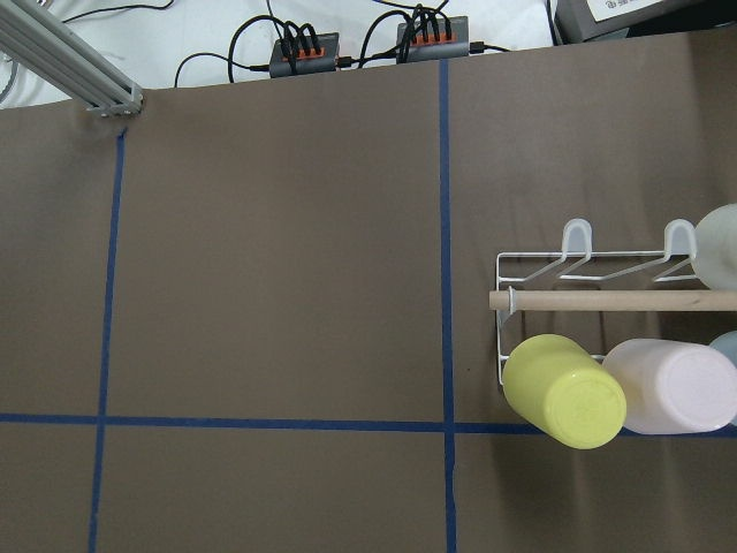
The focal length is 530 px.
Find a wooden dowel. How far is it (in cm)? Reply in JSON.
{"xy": [536, 300], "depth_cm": 36.5}
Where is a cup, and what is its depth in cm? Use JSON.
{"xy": [559, 388], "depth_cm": 36.3}
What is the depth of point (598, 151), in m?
0.55
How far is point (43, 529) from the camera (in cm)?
59.9
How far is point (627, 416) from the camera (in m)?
0.40
